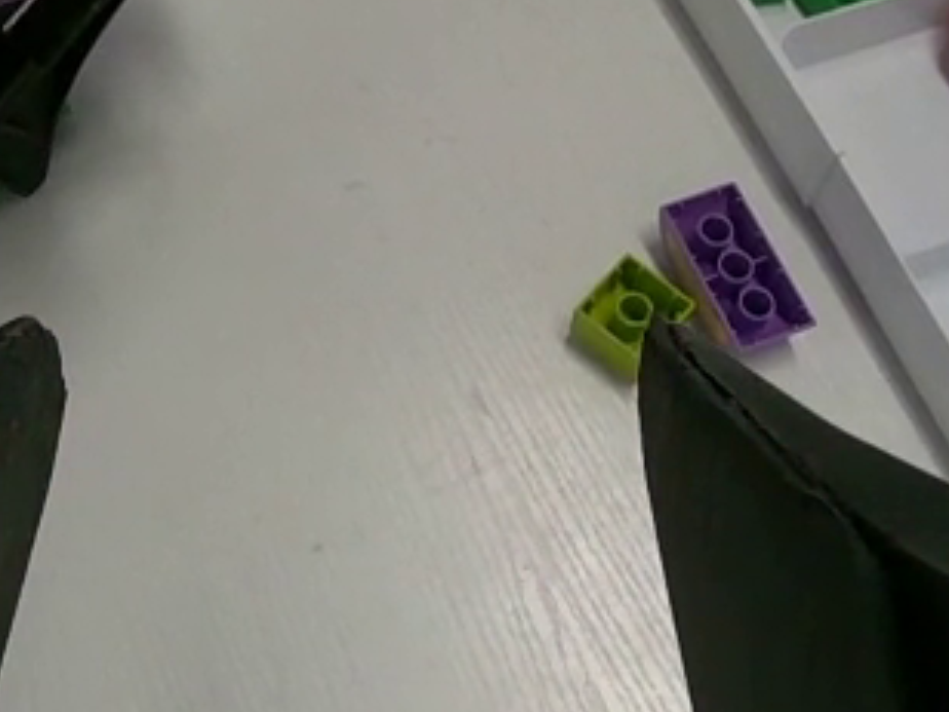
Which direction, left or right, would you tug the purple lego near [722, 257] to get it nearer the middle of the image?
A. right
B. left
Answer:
B.
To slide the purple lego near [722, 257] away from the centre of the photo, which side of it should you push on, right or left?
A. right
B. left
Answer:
B.
